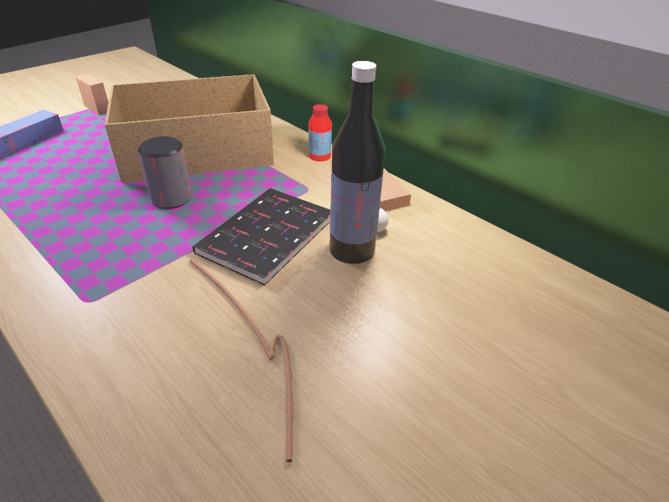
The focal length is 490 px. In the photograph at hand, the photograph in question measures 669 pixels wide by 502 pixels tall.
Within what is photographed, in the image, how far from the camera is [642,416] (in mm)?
578

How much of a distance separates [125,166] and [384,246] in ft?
1.704

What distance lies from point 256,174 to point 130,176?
242 mm

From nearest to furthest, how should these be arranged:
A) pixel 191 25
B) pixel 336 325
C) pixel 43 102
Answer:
pixel 336 325 < pixel 43 102 < pixel 191 25

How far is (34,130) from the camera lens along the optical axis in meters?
1.050

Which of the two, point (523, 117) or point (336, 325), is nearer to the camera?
point (336, 325)

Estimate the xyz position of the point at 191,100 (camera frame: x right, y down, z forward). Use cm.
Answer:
(-31.7, -33.4, 108.0)

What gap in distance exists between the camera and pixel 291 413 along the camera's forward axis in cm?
56.1

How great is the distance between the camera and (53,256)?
2.532ft

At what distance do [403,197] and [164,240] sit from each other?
42.7 centimetres

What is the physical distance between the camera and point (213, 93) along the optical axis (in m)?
1.083

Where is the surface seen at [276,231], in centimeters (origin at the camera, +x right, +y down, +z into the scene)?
(-9.7, -3.3, 81.3)

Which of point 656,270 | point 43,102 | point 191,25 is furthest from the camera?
point 191,25

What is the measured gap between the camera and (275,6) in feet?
3.754

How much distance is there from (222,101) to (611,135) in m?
0.784

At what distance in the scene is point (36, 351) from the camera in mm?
627

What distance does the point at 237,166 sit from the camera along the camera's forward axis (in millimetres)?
993

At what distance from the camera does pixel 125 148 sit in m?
0.906

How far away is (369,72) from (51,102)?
0.994 m

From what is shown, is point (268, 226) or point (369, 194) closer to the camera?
point (369, 194)

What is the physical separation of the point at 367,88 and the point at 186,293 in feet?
1.273

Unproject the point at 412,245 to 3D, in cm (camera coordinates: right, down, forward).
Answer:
(13.2, -0.9, 81.9)

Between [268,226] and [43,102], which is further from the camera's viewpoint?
[43,102]
